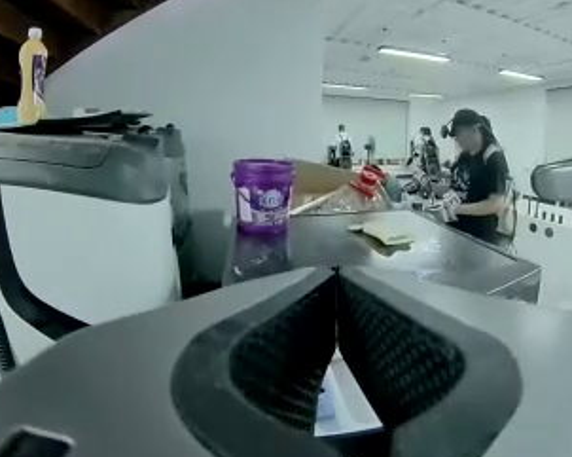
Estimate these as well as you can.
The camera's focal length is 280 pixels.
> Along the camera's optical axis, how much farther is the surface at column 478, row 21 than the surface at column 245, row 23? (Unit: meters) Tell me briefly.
0.93m.
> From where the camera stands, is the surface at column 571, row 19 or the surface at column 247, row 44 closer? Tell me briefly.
It's the surface at column 247, row 44.
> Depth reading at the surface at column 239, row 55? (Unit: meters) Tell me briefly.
It's 1.46m away.
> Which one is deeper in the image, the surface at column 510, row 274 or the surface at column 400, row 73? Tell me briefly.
That's the surface at column 400, row 73.
